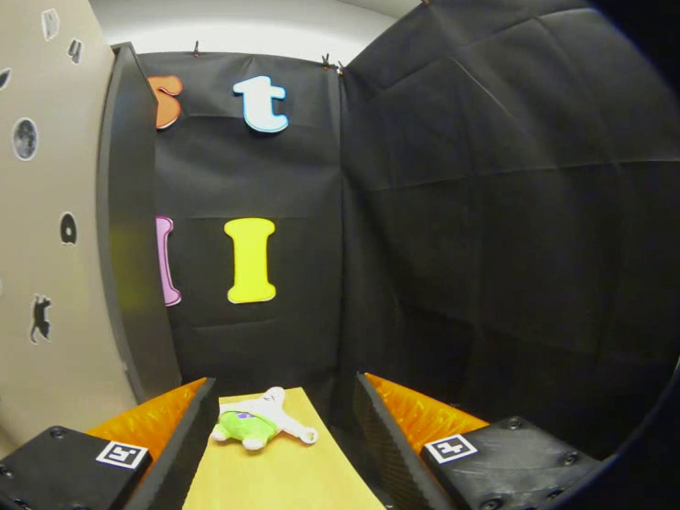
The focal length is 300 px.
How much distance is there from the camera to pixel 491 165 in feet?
1.733

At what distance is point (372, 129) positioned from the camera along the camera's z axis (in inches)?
33.49

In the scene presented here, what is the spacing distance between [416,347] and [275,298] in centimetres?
47.4

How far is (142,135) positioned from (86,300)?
1.282 feet

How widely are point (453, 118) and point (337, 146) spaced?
1.650ft

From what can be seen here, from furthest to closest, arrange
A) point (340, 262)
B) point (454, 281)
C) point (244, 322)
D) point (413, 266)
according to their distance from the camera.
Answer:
point (340, 262) > point (244, 322) > point (413, 266) > point (454, 281)

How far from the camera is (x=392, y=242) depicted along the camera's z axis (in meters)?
0.824

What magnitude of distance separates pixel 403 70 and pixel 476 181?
17.66 inches

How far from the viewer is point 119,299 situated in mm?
310

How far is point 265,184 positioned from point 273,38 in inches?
28.96

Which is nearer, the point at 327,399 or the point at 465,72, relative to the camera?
the point at 465,72

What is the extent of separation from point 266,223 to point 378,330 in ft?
1.694

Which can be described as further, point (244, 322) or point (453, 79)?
point (244, 322)

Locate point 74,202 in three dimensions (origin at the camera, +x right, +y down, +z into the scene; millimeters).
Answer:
(-297, -68, 224)

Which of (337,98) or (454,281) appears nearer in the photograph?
(454,281)

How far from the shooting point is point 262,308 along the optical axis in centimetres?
90.1

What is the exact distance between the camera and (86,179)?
0.251 meters

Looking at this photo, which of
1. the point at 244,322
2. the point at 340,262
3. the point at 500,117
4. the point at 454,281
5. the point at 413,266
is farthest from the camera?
the point at 340,262

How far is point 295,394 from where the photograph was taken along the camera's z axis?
0.724 m

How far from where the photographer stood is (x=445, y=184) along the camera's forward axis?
0.647m

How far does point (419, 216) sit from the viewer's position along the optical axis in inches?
28.74

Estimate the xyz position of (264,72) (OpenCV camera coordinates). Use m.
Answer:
(-0.233, -0.749, 0.840)

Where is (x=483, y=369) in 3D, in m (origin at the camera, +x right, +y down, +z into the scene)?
(0.336, 0.284, 0.557)
